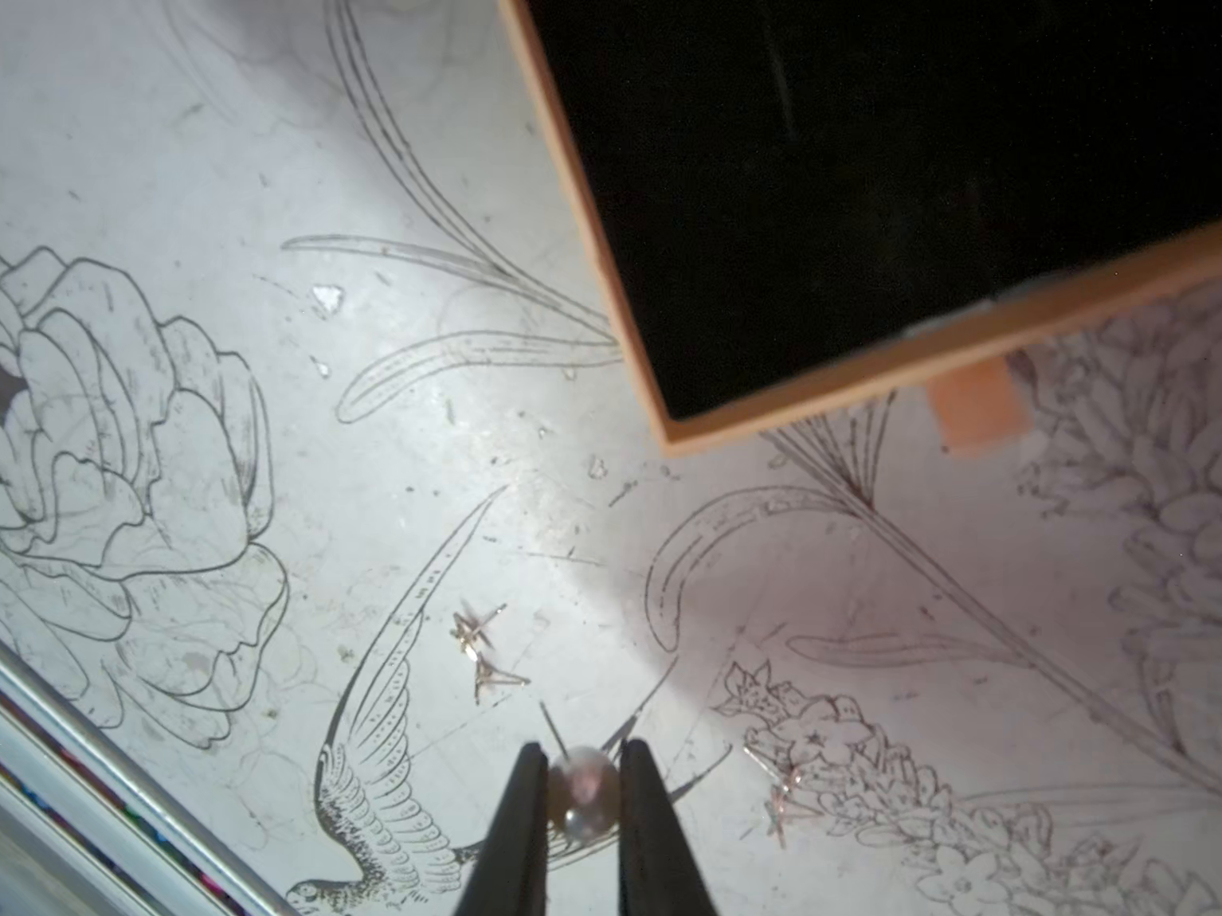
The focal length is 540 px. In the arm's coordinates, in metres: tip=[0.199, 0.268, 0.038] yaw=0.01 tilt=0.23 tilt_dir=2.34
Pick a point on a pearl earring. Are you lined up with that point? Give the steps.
Pearl earring: pixel (583, 795)
Going straight down, the gripper lands at: (585, 772)
Error right in the image ≈ 0.000 m
Error up in the image ≈ -0.003 m
Image right, in the arm's axes = (cos(yaw), sin(yaw)) = (cos(0.01), sin(0.01)) = (1.000, 0.010)
Image up, in the arm's axes = (-sin(yaw), cos(yaw)) = (-0.010, 1.000)
Move = error right · image right + error up · image up = 0.000 · (1.000, 0.010) + (-0.003) · (-0.010, 1.000) = (0.000, -0.003) m
Goal = tip + move = (0.199, 0.268) + (0.000, -0.003) = (0.199, 0.265) m
Distance to move = √(0.000² + (-0.003)²) = 0.003 m
Lined up (within 0.02 m)? 0.003 < 0.02, so yes
